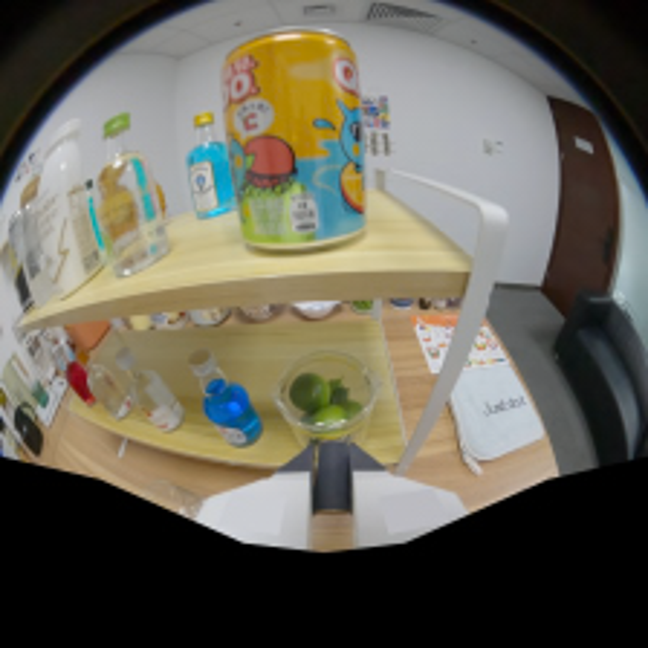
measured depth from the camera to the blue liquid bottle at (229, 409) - 17 centimetres
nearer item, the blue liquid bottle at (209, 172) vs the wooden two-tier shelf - the wooden two-tier shelf
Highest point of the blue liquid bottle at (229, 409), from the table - 26 centimetres
